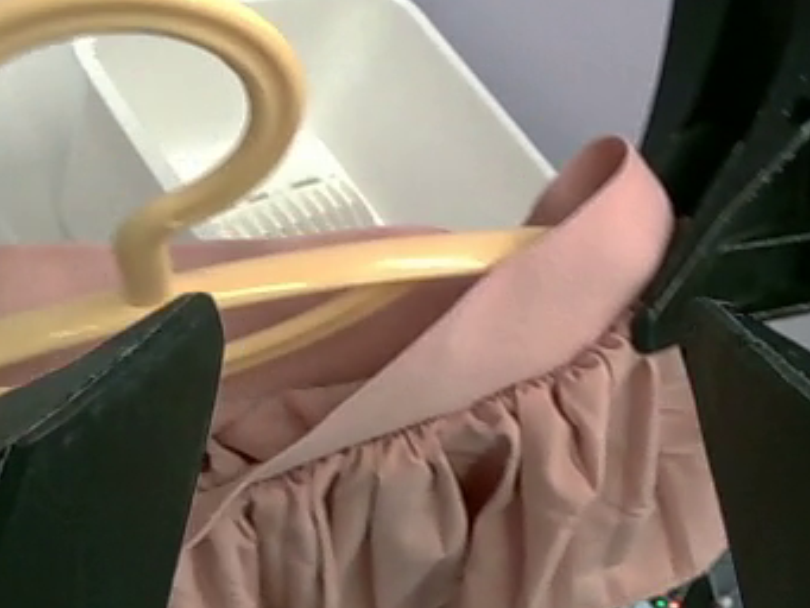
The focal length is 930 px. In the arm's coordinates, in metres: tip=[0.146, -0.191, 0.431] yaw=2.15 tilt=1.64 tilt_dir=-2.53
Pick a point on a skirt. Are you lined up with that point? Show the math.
Skirt: at (492, 485)
Where the gripper would land if lowered straight down: (215, 580)
Gap right in the picture ≈ 0.064 m
Gap up in the picture ≈ 0.031 m
Picture right, in the arm's axes = (cos(yaw), sin(yaw)) = (cos(2.15), sin(2.15)) = (-0.547, 0.837)
Picture up, in the arm's axes = (-sin(yaw), cos(yaw)) = (-0.837, -0.547)
Move = gap right · picture right + gap up · picture up = 0.064 · (-0.547, 0.837) + 0.031 · (-0.837, -0.547) = (-0.061, 0.037) m
Goal = tip + move = (0.146, -0.191) + (-0.061, 0.037) = (0.085, -0.154) m
Length of the move = √((-0.061)² + 0.037²) = 0.071 m
Lined up (within 0.02 m)? 0.071 ≥ 0.02, so no
